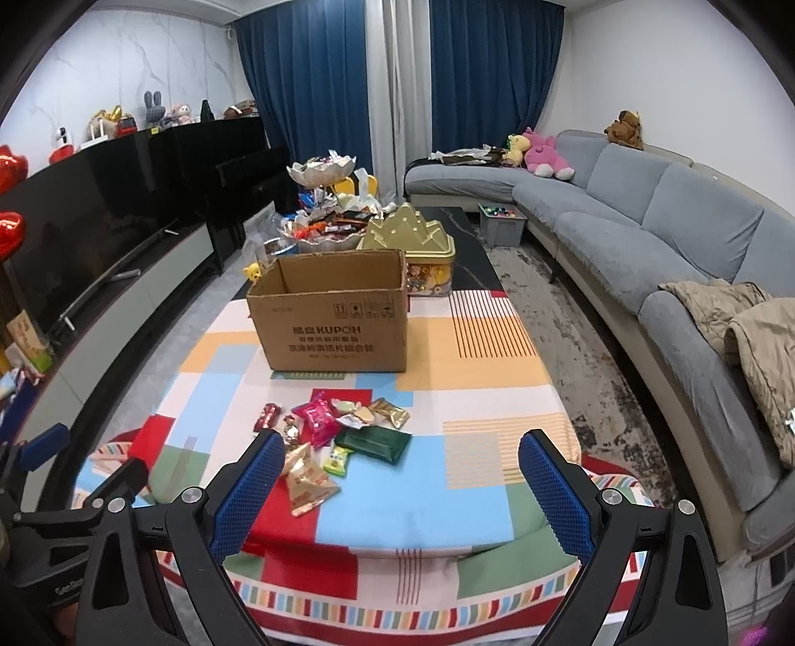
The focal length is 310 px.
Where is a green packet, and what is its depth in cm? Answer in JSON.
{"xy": [379, 443], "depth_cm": 37.9}
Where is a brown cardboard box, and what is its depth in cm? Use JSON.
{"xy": [324, 312], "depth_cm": 41.0}
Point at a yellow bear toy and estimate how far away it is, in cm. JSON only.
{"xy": [520, 144], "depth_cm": 210.3}
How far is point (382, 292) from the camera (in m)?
0.39
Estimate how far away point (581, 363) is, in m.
1.02
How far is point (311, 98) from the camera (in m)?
2.02
